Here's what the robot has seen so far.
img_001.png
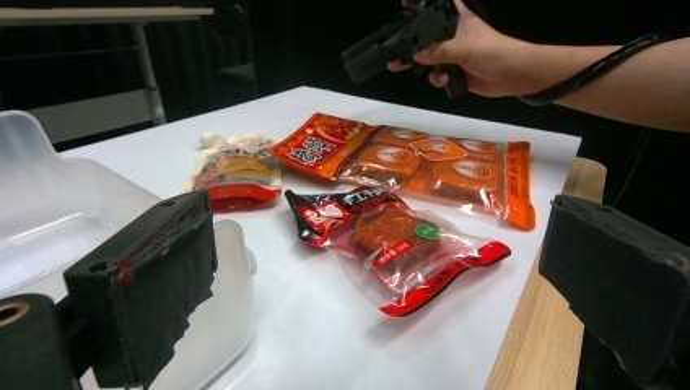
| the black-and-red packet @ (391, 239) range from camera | 24.0 centimeters |
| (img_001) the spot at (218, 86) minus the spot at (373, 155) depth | 206.5 centimeters |
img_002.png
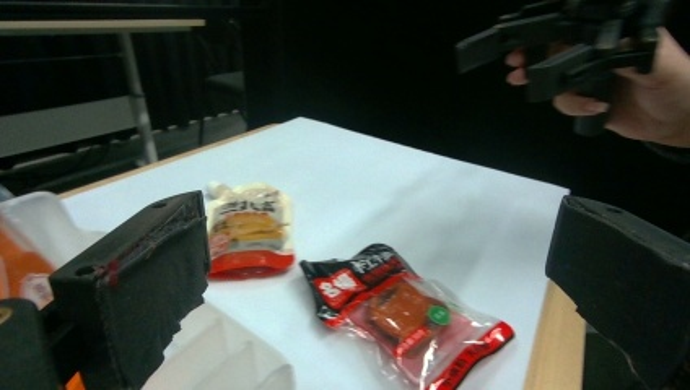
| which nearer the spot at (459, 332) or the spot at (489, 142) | the spot at (459, 332) |
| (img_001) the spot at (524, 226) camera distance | 29.4 centimeters |
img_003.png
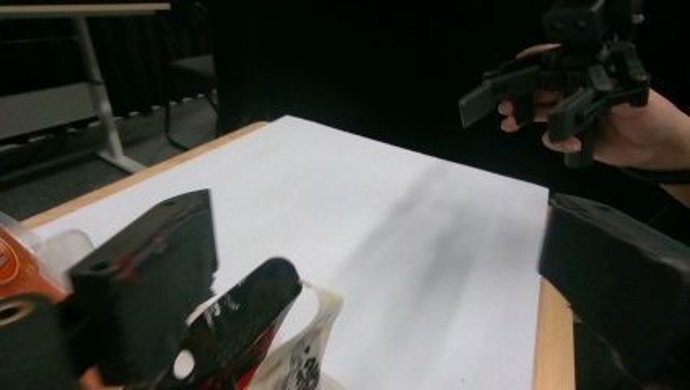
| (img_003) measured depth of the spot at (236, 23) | 140.1 centimeters |
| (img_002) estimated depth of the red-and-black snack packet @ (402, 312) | 26.6 centimeters |
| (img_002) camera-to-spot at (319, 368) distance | 24.7 centimeters |
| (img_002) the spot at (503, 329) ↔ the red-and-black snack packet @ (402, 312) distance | 7.7 centimeters |
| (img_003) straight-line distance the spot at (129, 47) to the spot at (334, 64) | 144.2 centimeters |
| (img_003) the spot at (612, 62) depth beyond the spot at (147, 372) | 20.8 centimeters |
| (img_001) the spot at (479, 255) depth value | 23.4 centimeters |
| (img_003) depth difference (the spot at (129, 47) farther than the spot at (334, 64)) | 69.7 centimeters |
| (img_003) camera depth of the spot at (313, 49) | 136.0 centimeters |
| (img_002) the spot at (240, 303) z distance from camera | 29.4 centimeters |
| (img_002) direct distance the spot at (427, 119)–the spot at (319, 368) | 105.7 centimeters |
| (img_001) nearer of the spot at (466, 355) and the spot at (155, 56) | the spot at (466, 355) |
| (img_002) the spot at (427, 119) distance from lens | 119.0 centimeters |
